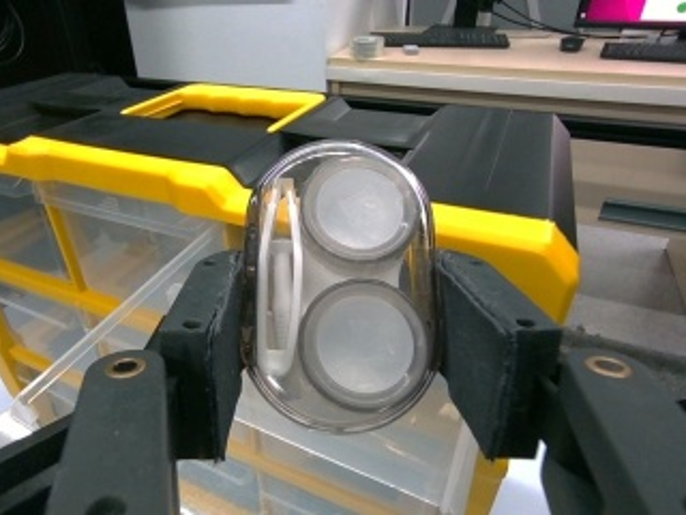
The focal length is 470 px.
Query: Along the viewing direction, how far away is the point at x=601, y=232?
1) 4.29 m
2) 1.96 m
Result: 2) 1.96 m
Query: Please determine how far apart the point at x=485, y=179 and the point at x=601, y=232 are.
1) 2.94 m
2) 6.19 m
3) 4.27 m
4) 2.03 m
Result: 4) 2.03 m
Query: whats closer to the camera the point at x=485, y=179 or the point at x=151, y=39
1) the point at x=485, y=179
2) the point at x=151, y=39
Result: 1) the point at x=485, y=179
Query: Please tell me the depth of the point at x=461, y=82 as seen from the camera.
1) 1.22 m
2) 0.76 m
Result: 1) 1.22 m
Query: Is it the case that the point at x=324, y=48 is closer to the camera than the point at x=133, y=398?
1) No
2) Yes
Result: 1) No
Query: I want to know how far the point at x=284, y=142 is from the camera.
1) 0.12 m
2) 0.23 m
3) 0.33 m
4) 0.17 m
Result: 2) 0.23 m
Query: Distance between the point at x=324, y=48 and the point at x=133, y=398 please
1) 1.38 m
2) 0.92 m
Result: 1) 1.38 m
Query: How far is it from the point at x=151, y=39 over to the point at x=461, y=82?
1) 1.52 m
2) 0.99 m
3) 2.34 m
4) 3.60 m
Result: 2) 0.99 m
